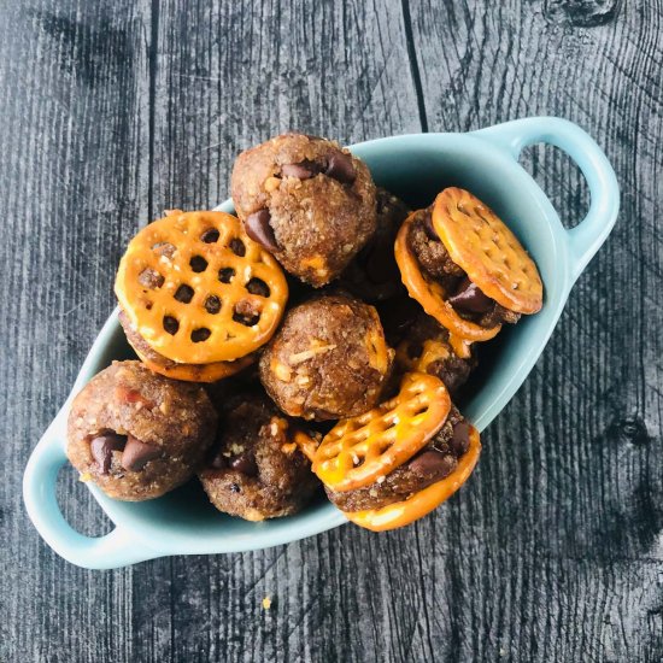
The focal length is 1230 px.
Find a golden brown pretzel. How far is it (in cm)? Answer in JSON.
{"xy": [200, 288], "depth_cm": 27.3}
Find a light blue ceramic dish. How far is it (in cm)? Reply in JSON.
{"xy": [481, 406], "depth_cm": 28.4}
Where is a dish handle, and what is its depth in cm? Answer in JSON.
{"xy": [586, 164], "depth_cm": 29.2}
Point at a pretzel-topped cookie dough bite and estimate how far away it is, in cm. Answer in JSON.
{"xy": [398, 456], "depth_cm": 26.2}
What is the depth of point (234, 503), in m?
0.288
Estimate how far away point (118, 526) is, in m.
0.290
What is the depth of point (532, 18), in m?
0.354
